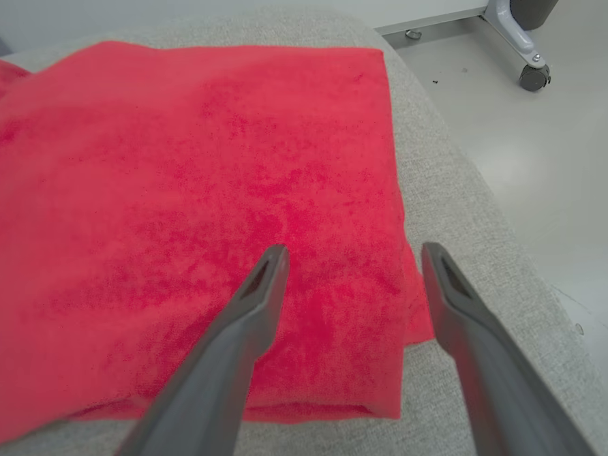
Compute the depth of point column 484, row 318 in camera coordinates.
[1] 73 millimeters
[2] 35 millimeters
[1] 73 millimeters

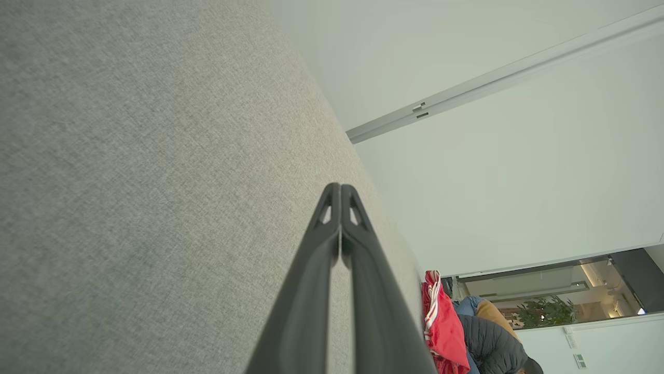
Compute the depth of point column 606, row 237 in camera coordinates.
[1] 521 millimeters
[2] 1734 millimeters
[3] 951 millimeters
[3] 951 millimeters

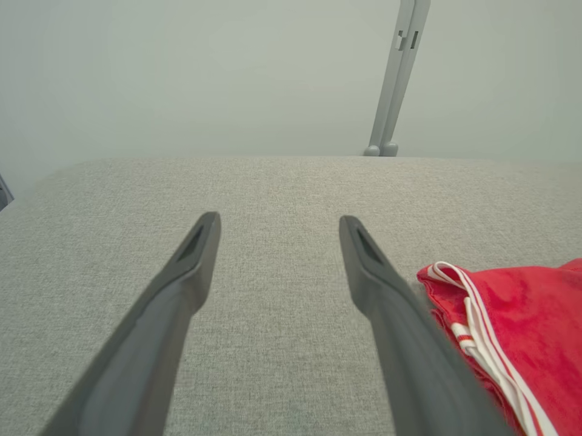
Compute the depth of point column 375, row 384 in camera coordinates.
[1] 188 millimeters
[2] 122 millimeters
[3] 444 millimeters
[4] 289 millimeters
[1] 188 millimeters

